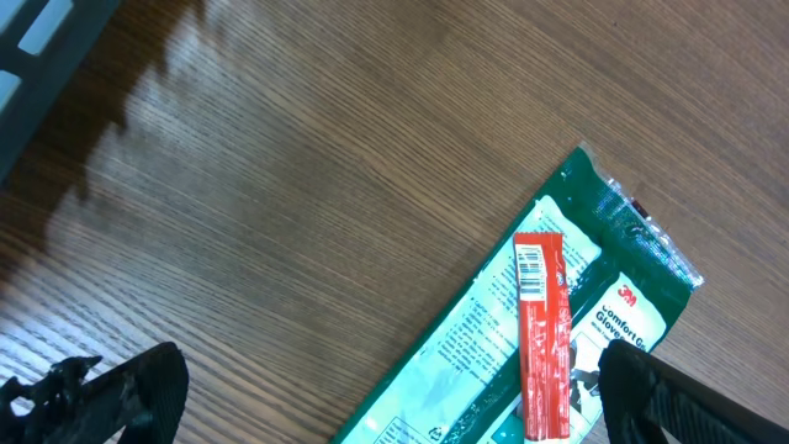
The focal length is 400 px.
- From the camera's view, does the package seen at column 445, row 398 sit left or right of the gripper?
(A) left
(B) right
- B
- Is the package down or up from the red packet, going by the image?
(A) up
(B) down
- B
- Looking at this image, would you say the gripper sits to the right of the red packet?
(A) Yes
(B) No
- B
